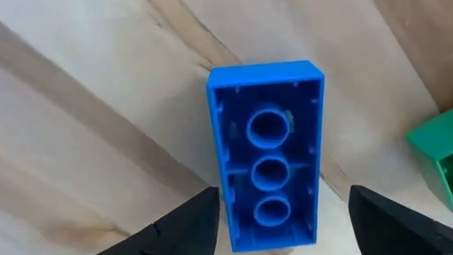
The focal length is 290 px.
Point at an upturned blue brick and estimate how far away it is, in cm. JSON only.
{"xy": [266, 155], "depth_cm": 9.3}
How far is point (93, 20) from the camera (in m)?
0.087
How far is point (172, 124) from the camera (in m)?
0.105
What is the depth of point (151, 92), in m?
0.099
